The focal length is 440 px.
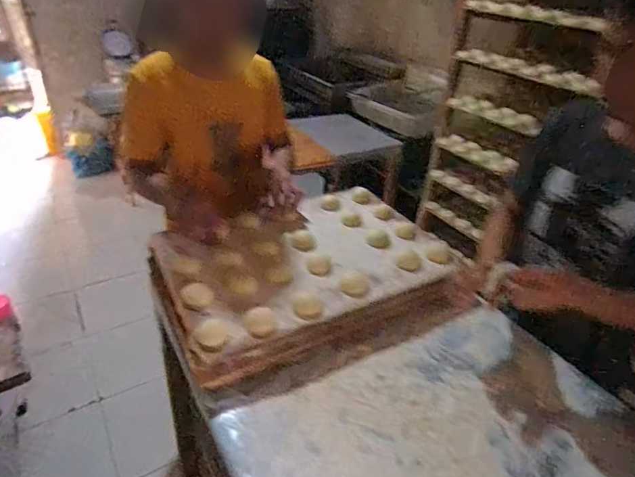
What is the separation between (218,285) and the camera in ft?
2.781

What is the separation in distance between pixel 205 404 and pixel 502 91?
1969mm

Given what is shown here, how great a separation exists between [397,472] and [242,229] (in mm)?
646

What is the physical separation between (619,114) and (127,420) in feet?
5.654

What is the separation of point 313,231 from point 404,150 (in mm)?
1615

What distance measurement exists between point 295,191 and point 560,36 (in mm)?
1464

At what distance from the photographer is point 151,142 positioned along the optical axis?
1154 mm

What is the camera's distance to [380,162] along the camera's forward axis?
2.575 m

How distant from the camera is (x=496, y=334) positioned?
86.1 cm

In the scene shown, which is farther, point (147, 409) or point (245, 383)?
point (147, 409)

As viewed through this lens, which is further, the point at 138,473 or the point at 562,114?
the point at 138,473

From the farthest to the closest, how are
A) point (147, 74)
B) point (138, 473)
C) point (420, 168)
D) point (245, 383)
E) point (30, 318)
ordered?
point (420, 168) → point (30, 318) → point (138, 473) → point (147, 74) → point (245, 383)

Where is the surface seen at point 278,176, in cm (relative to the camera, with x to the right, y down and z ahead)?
(-9.3, -14.9, 106.7)

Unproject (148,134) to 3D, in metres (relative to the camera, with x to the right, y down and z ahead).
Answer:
(-0.440, -0.269, 1.148)

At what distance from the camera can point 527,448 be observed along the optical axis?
0.674 meters

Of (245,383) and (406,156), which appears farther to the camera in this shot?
(406,156)

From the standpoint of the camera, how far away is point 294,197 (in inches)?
42.25

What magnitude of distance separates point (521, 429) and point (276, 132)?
98.3cm

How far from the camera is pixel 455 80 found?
2.183 m

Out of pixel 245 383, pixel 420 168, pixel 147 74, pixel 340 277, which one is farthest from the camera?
pixel 420 168

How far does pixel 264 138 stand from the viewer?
1306mm

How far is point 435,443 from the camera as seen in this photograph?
67.4 cm

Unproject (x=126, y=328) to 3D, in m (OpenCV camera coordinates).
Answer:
(-0.922, 0.434, 2.123)
